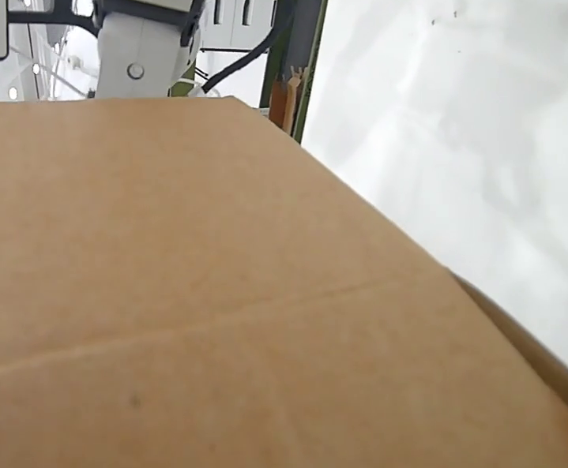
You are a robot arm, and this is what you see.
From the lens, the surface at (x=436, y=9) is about 29.4cm away.
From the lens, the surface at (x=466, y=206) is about 30.0cm away.
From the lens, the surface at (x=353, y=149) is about 43.9cm away.
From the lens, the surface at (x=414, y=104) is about 33.6cm away.
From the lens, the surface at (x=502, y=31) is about 24.7cm away.
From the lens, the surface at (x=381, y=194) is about 40.0cm away.
